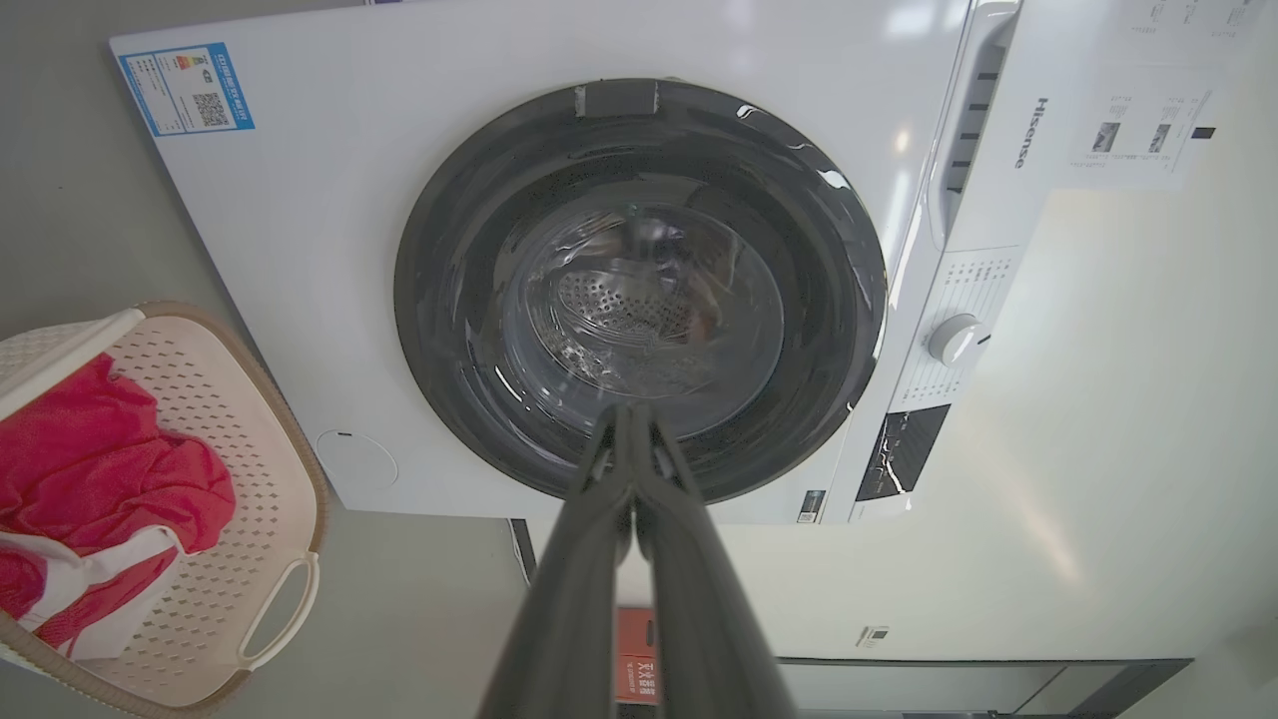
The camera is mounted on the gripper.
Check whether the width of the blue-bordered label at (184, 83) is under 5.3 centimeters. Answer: No.
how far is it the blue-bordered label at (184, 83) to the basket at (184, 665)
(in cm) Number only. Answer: 50.8
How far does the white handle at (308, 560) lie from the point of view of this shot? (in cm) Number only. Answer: 48.4
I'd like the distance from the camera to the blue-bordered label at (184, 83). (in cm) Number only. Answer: 42.4
